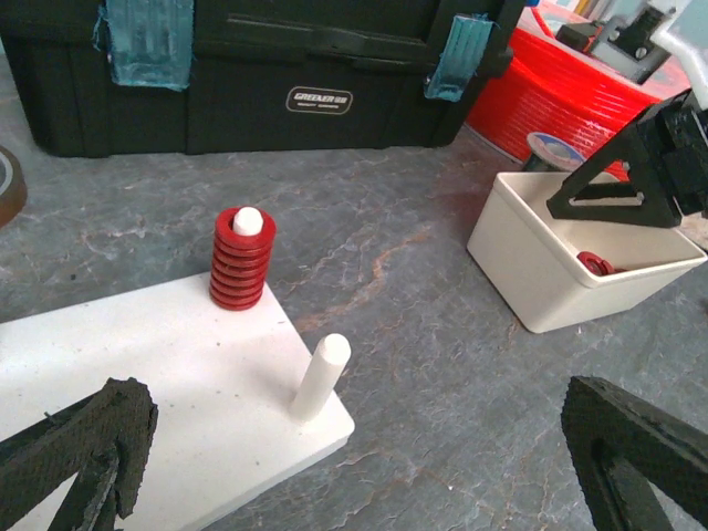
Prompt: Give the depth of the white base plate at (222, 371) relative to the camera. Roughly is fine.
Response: 22 centimetres

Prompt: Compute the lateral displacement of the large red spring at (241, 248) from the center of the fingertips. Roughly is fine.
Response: 6 centimetres left

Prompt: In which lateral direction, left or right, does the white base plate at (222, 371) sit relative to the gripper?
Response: Left

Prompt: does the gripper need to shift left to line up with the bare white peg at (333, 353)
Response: Yes

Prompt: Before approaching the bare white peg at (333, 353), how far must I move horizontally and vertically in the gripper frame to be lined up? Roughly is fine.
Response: 1 centimetre left, 3 centimetres down

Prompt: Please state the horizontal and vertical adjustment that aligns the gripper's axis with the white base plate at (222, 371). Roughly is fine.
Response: 7 centimetres left, 7 centimetres down

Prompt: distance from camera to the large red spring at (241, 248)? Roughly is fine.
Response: 21 centimetres

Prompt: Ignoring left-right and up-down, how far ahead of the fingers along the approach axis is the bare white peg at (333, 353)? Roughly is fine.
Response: 7 centimetres

